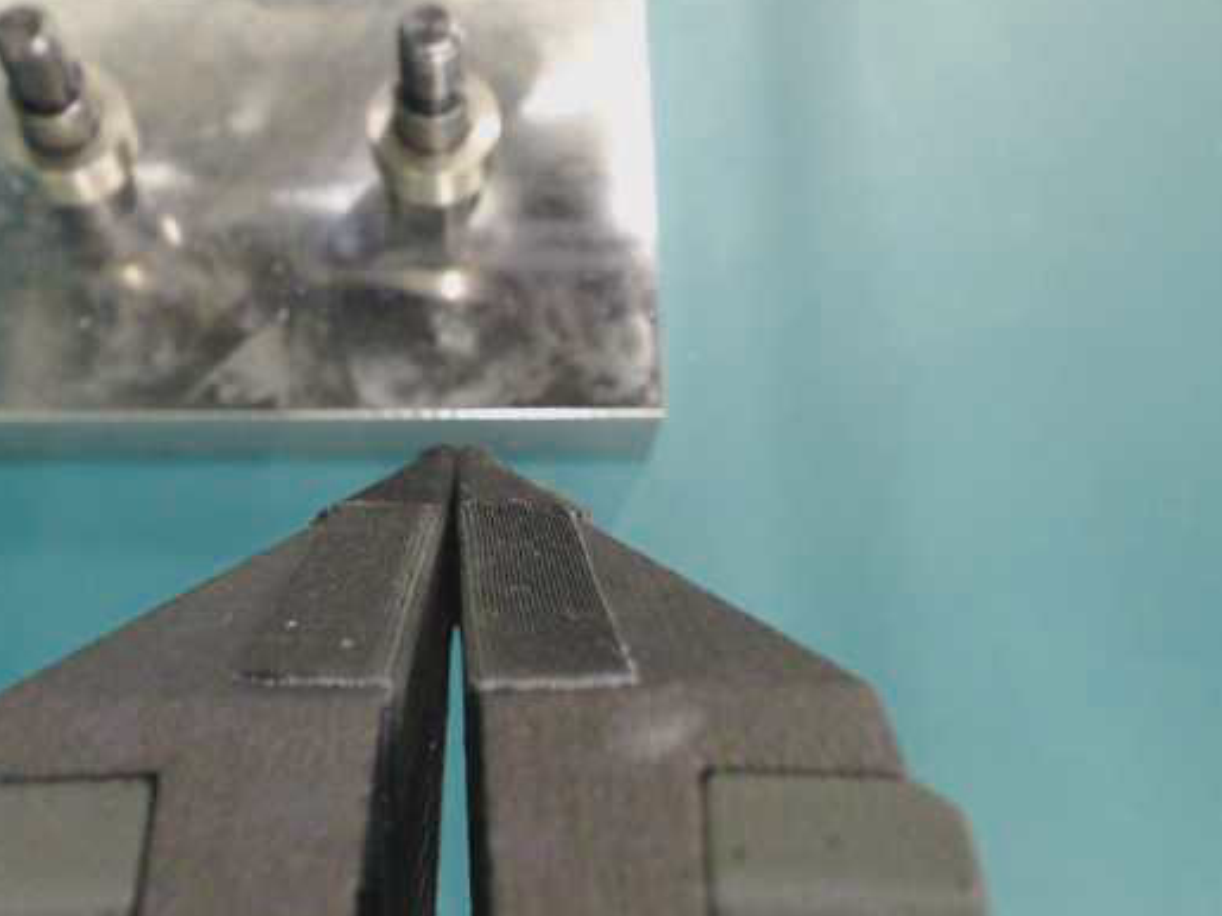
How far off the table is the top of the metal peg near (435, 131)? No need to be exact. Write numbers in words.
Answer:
three inches
